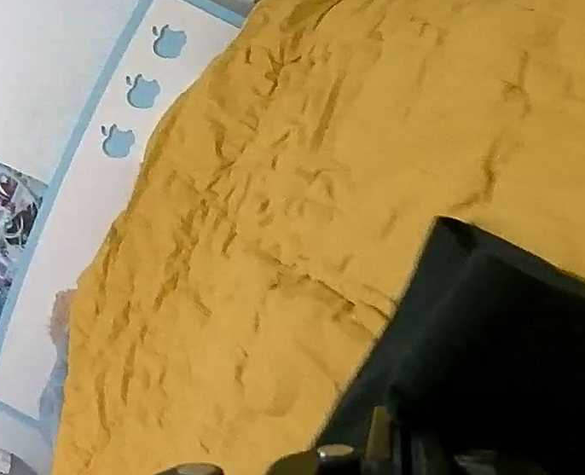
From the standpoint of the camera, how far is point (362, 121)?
73.5cm

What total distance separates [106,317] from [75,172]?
0.637m

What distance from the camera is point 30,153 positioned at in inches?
78.36

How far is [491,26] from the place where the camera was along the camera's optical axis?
50.3 centimetres

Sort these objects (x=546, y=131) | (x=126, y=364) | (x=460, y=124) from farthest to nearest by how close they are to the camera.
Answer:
(x=126, y=364), (x=460, y=124), (x=546, y=131)

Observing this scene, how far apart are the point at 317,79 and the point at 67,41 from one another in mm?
1270

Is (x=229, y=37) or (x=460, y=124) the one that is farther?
(x=229, y=37)

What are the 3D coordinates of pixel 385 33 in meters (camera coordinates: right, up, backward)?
(0.123, 0.287, -0.849)

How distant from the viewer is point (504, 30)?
1.553 feet

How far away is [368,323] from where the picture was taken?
475 mm

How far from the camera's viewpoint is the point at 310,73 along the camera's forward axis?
3.649 feet

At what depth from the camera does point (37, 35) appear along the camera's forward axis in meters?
1.901

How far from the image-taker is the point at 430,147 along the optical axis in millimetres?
515

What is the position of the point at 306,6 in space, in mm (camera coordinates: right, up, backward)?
(19, 510, -1336)

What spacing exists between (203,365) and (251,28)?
100.6 cm

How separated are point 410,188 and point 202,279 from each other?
689 millimetres

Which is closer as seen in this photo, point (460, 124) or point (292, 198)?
point (460, 124)

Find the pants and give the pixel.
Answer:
(524, 347)
